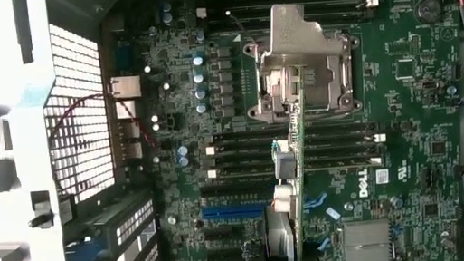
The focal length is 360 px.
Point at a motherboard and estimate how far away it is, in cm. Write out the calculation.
Location: (381, 131)
Opposite edges: (149, 132), (458, 129)
Span in the image = √((458 − 149)² + (132 − 129)²) = 309 px
Physical span ≈ 28.4 cm
Depth = focal length × physical span / span in the image = 360 × 28.4 / 309 = 33.1 cm
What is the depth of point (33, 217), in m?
0.177
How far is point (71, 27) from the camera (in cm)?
23.5
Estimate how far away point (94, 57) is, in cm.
26.9
